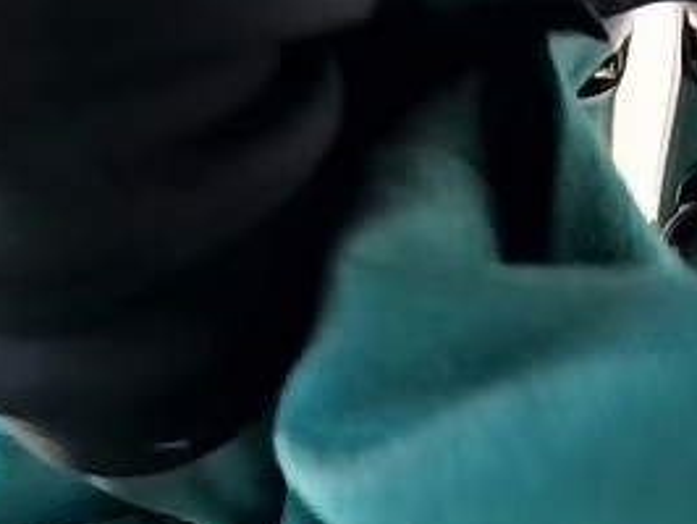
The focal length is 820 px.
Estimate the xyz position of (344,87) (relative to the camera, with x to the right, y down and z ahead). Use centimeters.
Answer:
(0.0, -1.7, 8.9)

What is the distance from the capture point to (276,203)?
0.275ft

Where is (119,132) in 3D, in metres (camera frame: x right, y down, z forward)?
(-0.018, -0.010, 0.075)

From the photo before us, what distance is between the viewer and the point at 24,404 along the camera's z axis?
0.295 ft

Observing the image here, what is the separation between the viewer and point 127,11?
0.228 feet

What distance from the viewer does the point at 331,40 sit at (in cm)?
8.8

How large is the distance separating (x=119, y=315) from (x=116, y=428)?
13 mm

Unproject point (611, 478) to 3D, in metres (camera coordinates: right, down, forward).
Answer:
(0.025, 0.020, 0.073)

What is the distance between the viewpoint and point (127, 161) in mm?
77

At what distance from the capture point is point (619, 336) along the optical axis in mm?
80

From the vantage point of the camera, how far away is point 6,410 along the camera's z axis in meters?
0.091

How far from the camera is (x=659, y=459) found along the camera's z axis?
73 millimetres

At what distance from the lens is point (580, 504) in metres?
0.073
